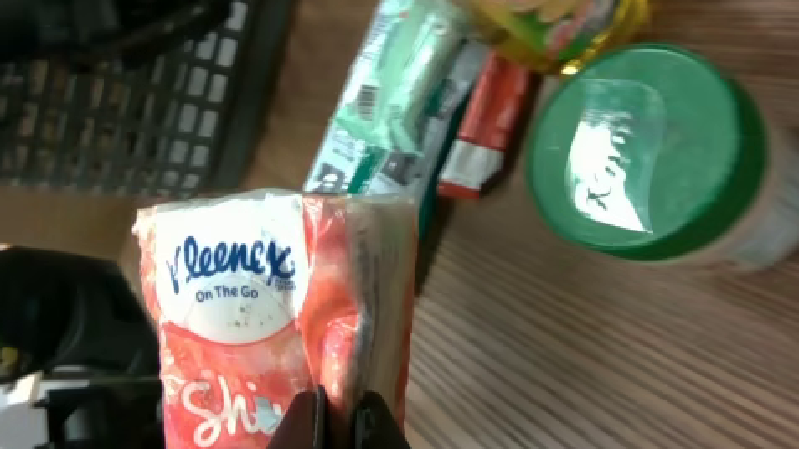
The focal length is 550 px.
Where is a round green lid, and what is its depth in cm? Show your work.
Location: (649, 138)
Opposite edges: (578, 242), (716, 70)
Apparent size = sqrt((716 - 578)^2 + (242 - 70)^2) = 221 px
Actual size: about 6.1 cm
Depth = focal length * actual size / apparent size = 550 * 6.1 / 221 = 15.2 cm
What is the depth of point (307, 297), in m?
0.098
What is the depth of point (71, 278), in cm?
150.2
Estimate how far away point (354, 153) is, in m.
0.397
